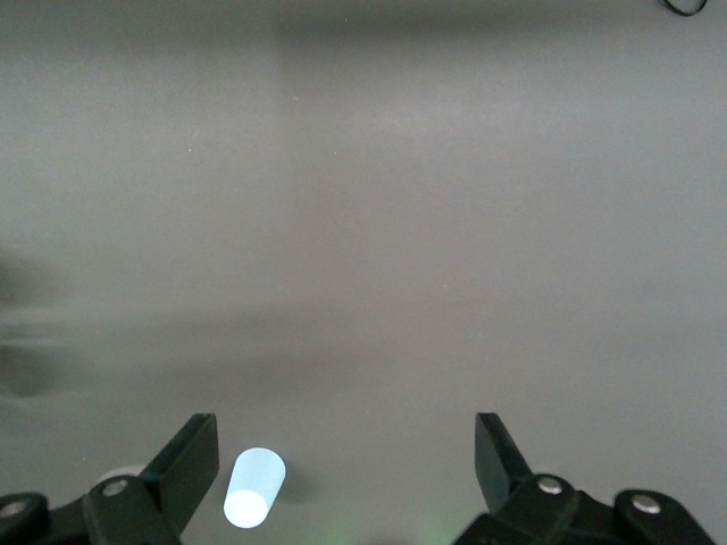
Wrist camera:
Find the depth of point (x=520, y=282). 59.6 cm
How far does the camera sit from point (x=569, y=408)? 63.7 cm
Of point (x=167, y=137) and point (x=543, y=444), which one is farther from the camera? point (x=543, y=444)
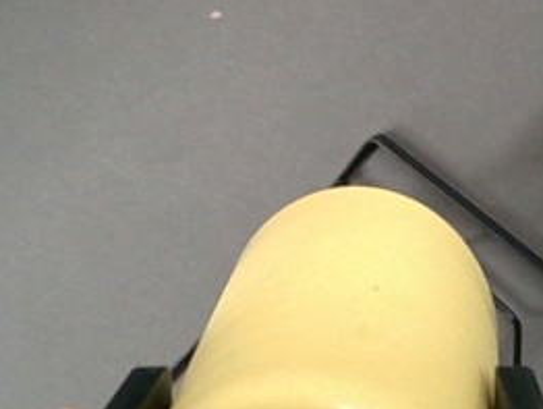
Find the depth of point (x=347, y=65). 33.5 cm
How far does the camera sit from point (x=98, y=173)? 38.6 cm
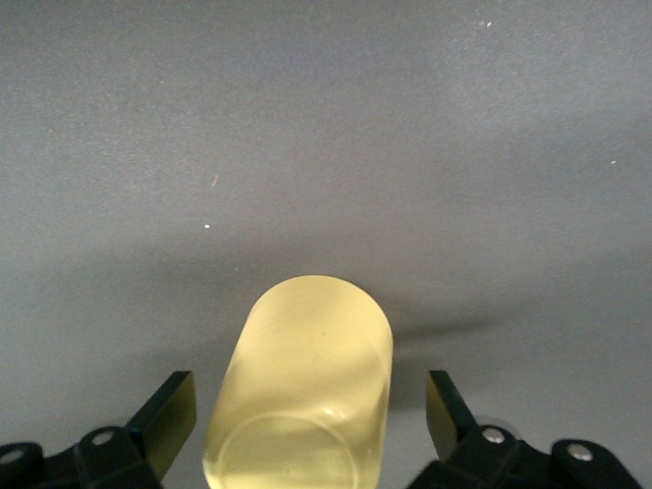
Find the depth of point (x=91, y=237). 19.1 cm
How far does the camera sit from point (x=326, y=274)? 18.9 cm
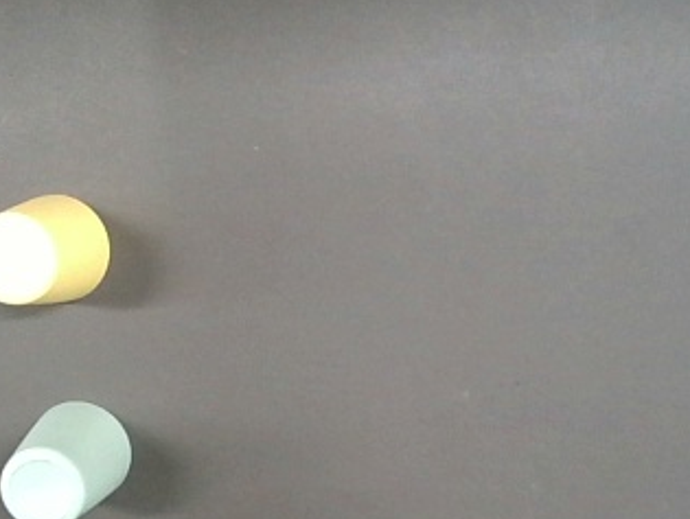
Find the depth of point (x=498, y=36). 58.4 cm
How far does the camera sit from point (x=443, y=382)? 60.4 cm
